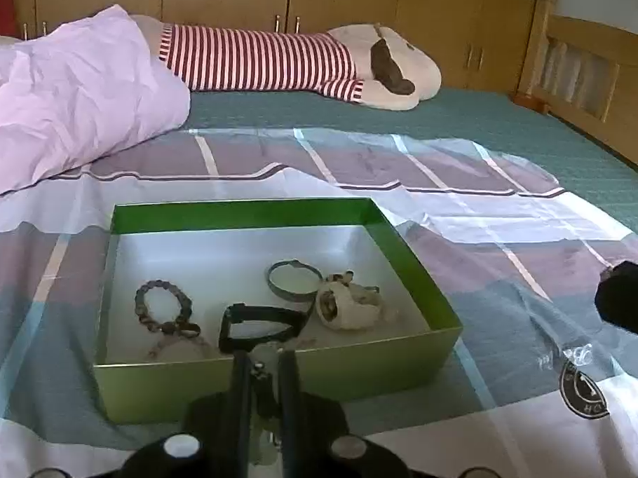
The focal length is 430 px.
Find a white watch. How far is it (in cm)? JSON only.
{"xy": [348, 303], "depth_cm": 37.0}
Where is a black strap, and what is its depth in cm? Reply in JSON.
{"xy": [261, 323], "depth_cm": 38.6}
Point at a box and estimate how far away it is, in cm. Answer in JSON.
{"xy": [378, 372], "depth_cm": 31.2}
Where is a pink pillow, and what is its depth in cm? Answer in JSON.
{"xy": [36, 109], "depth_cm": 55.1}
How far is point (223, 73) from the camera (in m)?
1.002
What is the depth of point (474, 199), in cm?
65.1
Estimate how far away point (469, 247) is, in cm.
53.2
